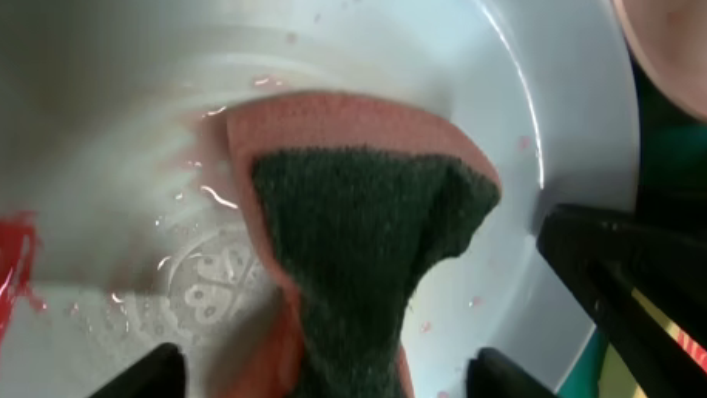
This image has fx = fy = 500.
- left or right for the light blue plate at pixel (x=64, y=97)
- Left.
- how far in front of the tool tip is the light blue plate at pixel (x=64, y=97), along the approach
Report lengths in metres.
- 0.015 metres.
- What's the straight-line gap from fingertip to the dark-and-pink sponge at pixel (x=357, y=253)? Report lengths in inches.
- 1.1 inches.
